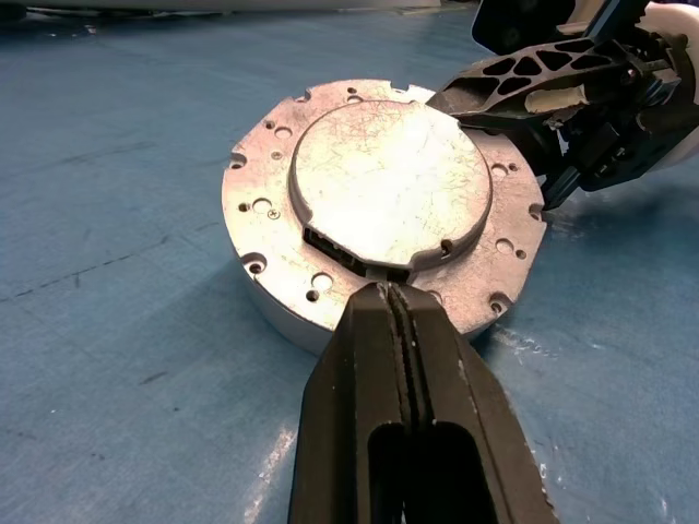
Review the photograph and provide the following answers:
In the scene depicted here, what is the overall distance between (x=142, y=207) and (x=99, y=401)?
0.097 metres

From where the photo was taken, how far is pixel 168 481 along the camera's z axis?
3.71 inches

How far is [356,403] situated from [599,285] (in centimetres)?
14.4

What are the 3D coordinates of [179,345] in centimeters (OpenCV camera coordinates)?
(-4.9, 2.4, 12.4)

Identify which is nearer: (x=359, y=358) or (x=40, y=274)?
(x=359, y=358)

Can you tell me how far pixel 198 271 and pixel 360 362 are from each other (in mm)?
102

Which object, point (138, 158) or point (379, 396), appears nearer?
point (379, 396)

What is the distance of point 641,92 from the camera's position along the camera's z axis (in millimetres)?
144

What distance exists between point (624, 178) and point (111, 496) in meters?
0.201

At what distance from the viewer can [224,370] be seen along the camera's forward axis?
4.69 inches

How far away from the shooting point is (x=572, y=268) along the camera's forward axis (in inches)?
6.86

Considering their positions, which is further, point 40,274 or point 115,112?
point 115,112

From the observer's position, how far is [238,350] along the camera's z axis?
12.5cm

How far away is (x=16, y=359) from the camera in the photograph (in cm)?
11.5

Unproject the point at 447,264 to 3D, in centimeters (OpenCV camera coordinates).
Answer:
(2.6, 0.0, 11.5)

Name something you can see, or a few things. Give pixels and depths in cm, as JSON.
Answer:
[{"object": "lid", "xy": [391, 180], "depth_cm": 11.8}]

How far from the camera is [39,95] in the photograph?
0.283 m

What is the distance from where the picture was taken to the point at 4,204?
0.572ft
